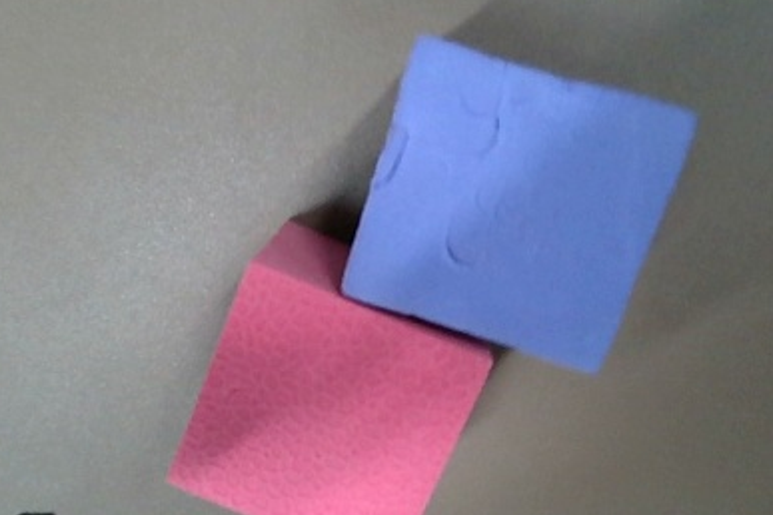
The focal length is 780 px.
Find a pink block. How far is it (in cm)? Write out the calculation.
Location: (336, 404)
Edge pixels: (217, 347), (452, 448)
Apparent size = √((452 − 217)² + (448 − 347)²) = 256 px
Real size ≈ 5.9 cm
Distance = focal length × real size ÷ apparent size = 780 × 5.9 ÷ 256 = 18.0 cm
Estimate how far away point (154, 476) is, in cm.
25.3
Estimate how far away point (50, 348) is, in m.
0.246
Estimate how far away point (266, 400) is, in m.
0.180
